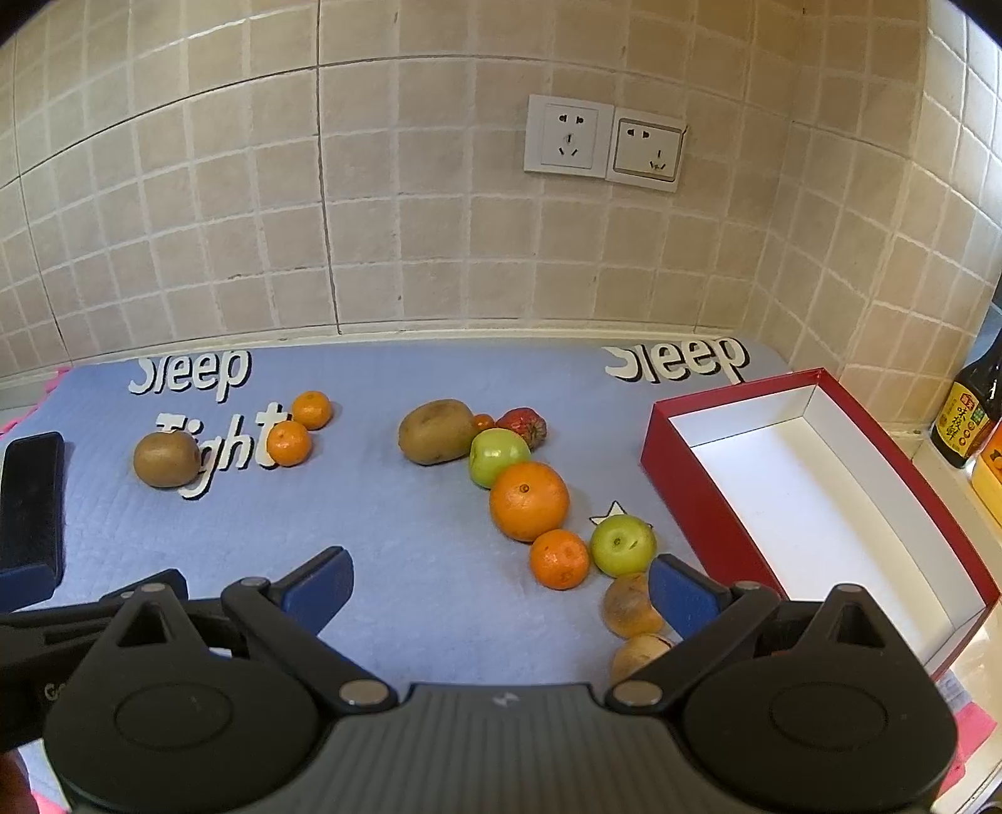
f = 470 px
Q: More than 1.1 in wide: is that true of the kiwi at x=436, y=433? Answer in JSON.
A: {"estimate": true}
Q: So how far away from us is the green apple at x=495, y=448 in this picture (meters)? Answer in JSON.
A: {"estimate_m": 0.376}
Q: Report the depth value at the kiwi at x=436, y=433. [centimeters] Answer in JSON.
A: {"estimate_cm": 39.3}
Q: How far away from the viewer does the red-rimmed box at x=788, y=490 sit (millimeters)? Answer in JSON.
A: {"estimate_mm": 385}
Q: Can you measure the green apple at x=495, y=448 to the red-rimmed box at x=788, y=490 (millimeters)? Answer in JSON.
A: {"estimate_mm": 278}
